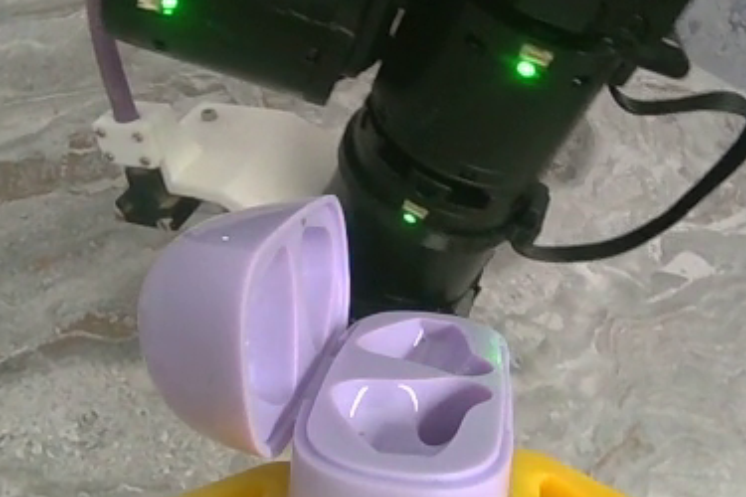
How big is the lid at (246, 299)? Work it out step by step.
Actual size ≈ 2.4 cm
Opposite edges: (185, 420), (297, 201)
Size in the image = √((297 - 185)² + (420 - 201)²) = 246 px
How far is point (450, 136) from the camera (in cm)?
18.8
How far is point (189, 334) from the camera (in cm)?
6.8
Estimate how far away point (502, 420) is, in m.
0.069
